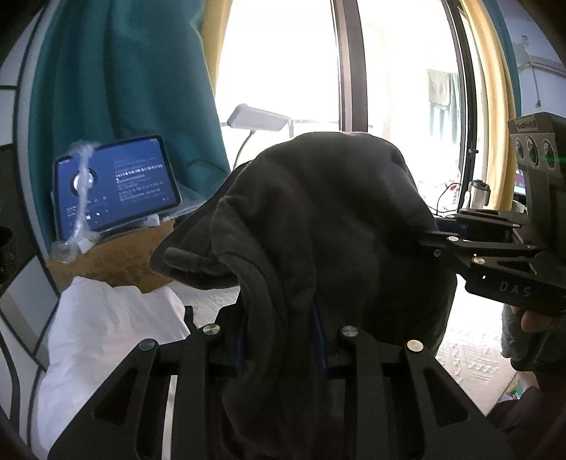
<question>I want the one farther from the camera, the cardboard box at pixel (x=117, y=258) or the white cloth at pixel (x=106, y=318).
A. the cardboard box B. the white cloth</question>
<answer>A. the cardboard box</answer>
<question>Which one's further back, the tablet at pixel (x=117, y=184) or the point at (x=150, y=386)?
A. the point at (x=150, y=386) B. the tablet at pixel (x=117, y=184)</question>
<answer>B. the tablet at pixel (x=117, y=184)</answer>
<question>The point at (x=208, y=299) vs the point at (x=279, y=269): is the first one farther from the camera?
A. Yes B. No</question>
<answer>A. Yes</answer>
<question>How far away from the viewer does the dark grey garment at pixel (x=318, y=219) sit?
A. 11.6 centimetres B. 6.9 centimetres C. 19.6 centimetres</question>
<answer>A. 11.6 centimetres</answer>
